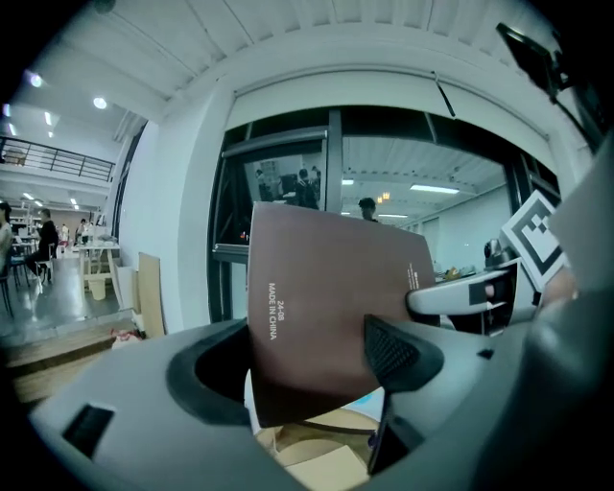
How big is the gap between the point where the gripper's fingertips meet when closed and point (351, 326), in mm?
29

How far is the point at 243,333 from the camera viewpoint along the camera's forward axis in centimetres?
7.0

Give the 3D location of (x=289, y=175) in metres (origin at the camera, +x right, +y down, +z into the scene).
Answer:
(-0.113, -0.463, 0.865)

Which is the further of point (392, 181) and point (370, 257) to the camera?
point (392, 181)

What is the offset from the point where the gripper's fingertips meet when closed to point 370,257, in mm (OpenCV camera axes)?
(45, -46, 5)

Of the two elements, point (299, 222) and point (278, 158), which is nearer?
point (299, 222)

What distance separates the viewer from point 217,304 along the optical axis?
1.03m

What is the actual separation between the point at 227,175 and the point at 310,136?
702mm

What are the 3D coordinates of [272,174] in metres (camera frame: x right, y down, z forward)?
(-0.229, -0.500, 0.897)

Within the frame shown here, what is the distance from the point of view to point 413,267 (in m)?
0.14

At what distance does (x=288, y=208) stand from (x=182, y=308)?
3.751ft

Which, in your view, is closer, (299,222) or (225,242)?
(299,222)

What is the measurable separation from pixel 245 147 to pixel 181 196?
559 millimetres

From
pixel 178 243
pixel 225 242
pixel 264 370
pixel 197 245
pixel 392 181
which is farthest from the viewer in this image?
pixel 392 181

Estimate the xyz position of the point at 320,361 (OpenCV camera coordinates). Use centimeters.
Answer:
(0.9, 7.3, 7.9)

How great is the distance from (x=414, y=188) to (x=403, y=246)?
337.7 cm

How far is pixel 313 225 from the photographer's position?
10.5cm

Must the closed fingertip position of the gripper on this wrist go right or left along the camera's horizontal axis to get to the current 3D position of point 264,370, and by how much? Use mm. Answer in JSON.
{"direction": "left", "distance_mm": 33}

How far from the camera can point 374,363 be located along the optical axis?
7.5 centimetres

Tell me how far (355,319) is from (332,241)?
6.1 centimetres

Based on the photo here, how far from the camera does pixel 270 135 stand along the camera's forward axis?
0.83 metres

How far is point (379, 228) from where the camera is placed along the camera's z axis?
0.415 ft

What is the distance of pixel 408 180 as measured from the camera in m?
2.70

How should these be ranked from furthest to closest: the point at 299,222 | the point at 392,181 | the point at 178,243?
1. the point at 392,181
2. the point at 178,243
3. the point at 299,222

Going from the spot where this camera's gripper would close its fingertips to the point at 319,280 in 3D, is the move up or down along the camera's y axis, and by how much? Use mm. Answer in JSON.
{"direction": "up", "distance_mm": 31}

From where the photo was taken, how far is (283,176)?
87.7 centimetres

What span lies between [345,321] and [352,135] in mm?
1297
